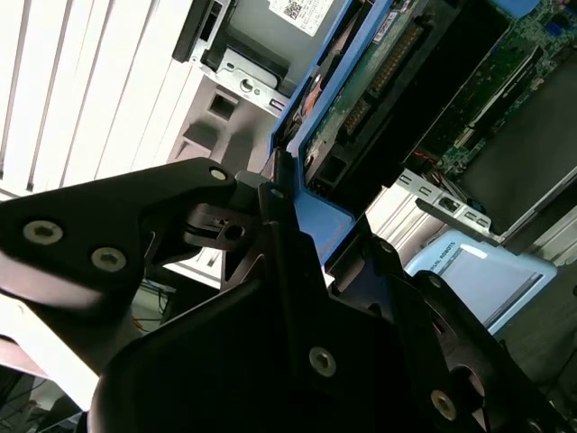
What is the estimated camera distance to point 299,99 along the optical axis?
0.740 feet

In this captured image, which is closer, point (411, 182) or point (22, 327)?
point (22, 327)

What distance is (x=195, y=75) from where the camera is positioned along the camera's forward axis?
423 mm

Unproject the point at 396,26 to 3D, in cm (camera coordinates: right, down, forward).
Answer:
(3.7, -6.4, 12.1)

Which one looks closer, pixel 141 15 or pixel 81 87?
pixel 141 15

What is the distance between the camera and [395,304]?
0.303 feet

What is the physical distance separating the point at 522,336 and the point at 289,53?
2160 mm

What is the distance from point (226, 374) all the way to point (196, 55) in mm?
249

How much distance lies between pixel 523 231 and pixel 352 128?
0.956 feet

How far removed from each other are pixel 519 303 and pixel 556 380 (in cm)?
206.3

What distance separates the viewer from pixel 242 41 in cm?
26.2

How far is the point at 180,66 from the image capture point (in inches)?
16.43

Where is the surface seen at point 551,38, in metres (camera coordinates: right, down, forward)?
(0.288, -0.192, 0.386)

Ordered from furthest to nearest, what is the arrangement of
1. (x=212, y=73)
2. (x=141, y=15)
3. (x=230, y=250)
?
(x=141, y=15) → (x=212, y=73) → (x=230, y=250)

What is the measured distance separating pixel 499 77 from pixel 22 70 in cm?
53.2

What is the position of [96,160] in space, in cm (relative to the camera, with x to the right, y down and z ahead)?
(-25.9, -7.3, 48.0)

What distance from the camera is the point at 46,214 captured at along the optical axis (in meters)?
0.07

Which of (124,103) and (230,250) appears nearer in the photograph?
(230,250)

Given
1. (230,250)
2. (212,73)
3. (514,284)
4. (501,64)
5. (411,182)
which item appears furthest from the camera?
(514,284)

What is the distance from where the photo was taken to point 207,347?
6.4cm

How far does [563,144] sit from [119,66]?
18.92 inches

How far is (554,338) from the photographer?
187.7cm

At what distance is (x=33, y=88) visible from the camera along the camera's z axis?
1.410 ft
